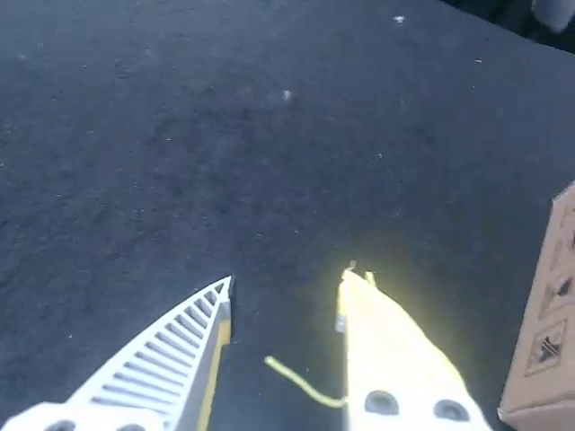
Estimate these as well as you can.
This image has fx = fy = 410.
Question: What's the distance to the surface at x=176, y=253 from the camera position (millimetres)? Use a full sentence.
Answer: The surface at x=176, y=253 lies at roughly 208mm from the camera.

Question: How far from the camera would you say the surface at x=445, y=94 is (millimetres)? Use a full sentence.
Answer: The surface at x=445, y=94 has a depth from the camera of 298mm.

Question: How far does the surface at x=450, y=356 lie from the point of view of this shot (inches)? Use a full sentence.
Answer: The z-distance from the camera to the surface at x=450, y=356 is 7.7in.

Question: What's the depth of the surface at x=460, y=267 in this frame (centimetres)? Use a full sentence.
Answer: The depth of the surface at x=460, y=267 is 22.3cm.

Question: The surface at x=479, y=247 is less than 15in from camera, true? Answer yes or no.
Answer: Yes

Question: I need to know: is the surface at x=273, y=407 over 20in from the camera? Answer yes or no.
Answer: No

